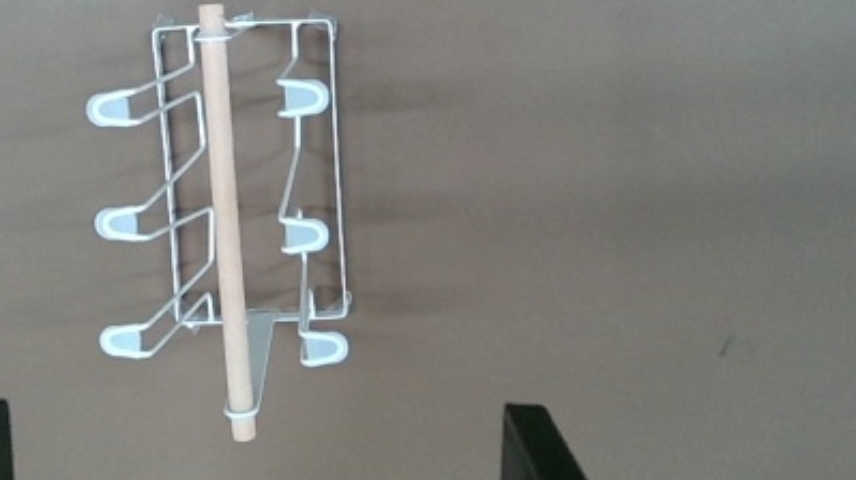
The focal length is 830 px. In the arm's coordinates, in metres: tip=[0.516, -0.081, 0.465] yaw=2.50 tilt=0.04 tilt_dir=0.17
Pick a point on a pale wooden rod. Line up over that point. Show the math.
Pale wooden rod: at (228, 236)
Spot straight below the gripper: (314, 149)
Gap right in the picture: about -0.044 m
Gap up in the picture: about -0.025 m
Picture right, in the arm's axes = (cos(yaw), sin(yaw)) = (cos(2.50), sin(2.50)) = (-0.801, 0.598)
Picture up, in the arm's axes = (-sin(yaw), cos(yaw)) = (-0.598, -0.801)
Move = gap right * picture right + gap up * picture up = -0.044 * (-0.801, 0.598) + (-0.025) * (-0.598, -0.801) = (0.050, -0.006) m
Target = tip + move = (0.516, -0.081) + (0.050, -0.006) = (0.566, -0.087) m
Distance to move = sqrt(0.050^2 + (-0.006)^2) = 0.050 m
Lined up before moving (within 0.02 m)? 0.050 >= 0.02, so no
